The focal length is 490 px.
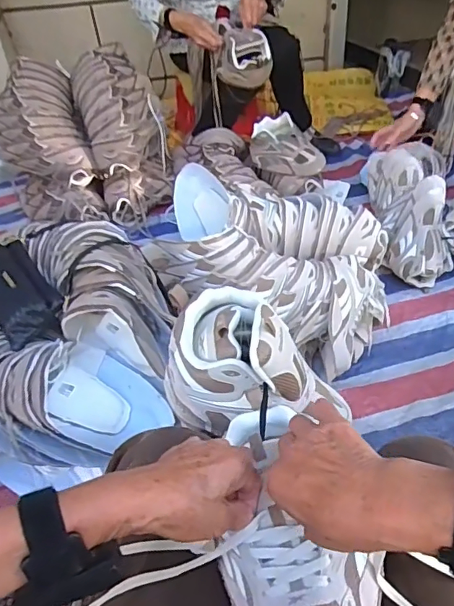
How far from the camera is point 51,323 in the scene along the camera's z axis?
86.4cm

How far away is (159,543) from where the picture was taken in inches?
16.90

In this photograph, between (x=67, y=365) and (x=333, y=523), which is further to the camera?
(x=67, y=365)

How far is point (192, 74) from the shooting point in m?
1.60

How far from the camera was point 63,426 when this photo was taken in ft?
2.58

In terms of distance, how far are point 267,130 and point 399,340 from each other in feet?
2.39

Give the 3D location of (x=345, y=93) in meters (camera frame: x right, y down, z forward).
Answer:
(0.456, -0.793, 1.917)

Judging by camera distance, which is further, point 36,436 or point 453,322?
point 453,322

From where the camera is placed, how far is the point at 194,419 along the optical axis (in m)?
0.56

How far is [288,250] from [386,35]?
136.7 centimetres

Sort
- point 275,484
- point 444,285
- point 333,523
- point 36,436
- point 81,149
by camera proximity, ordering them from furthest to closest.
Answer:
point 81,149, point 444,285, point 36,436, point 275,484, point 333,523

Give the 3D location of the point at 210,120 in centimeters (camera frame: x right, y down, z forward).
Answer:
(-4.8, -58.3, 163.9)

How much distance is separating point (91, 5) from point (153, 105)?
674 millimetres

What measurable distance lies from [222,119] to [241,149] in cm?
11.0

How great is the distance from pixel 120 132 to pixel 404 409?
1.00 meters

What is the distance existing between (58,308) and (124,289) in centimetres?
11.6

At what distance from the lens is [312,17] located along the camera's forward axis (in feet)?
6.34

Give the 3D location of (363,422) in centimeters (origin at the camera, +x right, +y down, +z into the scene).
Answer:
(28.7, 25.0, 99.9)

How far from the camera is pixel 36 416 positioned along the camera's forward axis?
75.7 centimetres

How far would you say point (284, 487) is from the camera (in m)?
0.33

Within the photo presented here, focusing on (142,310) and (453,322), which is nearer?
(142,310)

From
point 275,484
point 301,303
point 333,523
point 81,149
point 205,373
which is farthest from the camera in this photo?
point 81,149

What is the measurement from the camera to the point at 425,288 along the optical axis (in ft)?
4.13
